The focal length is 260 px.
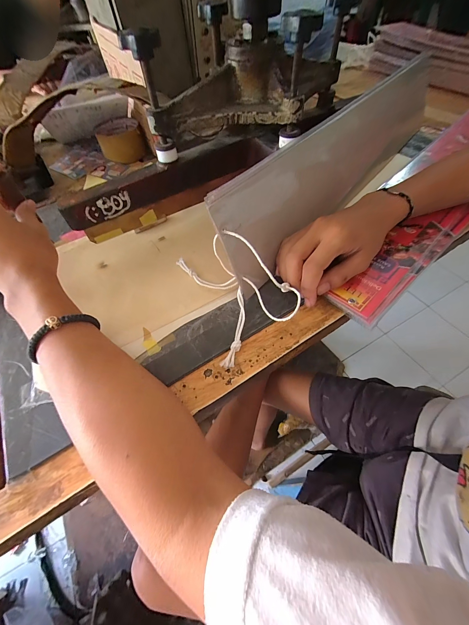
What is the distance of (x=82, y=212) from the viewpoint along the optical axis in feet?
0.892

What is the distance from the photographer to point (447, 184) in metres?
0.323

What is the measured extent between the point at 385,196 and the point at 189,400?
1.008 ft

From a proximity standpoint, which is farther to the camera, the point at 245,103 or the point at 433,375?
the point at 433,375

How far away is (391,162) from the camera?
0.449m

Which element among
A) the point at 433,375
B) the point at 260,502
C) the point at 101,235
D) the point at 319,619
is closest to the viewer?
the point at 319,619

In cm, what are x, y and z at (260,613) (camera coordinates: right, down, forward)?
(1.1, 12.2, 10.5)

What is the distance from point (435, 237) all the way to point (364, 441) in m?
0.335

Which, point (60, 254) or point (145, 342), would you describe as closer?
point (145, 342)

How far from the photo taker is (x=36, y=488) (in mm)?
200

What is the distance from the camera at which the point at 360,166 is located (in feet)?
2.243

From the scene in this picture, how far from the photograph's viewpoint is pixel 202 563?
125 mm

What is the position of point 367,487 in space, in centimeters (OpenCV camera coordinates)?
(19.5, 25.8, 37.9)

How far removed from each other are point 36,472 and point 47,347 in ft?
0.330

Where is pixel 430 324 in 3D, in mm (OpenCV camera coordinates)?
(969, 59, 1276)

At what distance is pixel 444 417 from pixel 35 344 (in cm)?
51.9

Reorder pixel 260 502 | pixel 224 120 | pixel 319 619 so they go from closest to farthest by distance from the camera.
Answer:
pixel 319 619 < pixel 260 502 < pixel 224 120

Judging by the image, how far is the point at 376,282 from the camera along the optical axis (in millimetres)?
279

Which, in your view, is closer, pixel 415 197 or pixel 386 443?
pixel 415 197

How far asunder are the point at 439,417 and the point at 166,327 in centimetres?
41.7

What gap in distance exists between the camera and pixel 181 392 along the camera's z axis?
0.773 ft

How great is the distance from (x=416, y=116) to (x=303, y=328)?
727 millimetres

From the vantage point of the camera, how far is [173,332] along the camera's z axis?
0.880 feet
